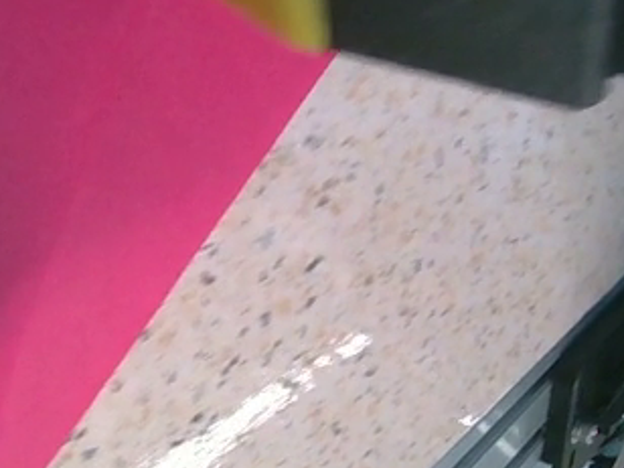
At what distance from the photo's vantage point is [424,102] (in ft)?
0.654

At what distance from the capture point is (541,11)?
83mm

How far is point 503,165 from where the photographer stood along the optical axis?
0.808ft

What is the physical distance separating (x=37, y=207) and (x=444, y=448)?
0.190 metres

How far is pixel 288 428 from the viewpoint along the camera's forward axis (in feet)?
0.616

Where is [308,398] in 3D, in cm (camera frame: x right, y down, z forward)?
(-0.1, 4.0, 19.2)

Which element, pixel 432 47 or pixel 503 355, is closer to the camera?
pixel 432 47

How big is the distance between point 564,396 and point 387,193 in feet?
0.602

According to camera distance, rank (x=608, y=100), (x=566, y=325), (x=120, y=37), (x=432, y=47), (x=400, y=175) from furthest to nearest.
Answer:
(x=566, y=325)
(x=608, y=100)
(x=400, y=175)
(x=120, y=37)
(x=432, y=47)

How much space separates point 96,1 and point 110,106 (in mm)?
16

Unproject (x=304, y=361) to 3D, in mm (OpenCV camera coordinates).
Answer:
(-2, 30, 186)

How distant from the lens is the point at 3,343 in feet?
0.381

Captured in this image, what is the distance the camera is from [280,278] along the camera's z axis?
0.171 m

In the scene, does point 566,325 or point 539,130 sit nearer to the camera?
point 539,130

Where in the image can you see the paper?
[59, 150]

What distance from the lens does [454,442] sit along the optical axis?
0.272m

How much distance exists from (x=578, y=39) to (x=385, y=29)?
2.0 cm

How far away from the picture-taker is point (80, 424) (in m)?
0.135
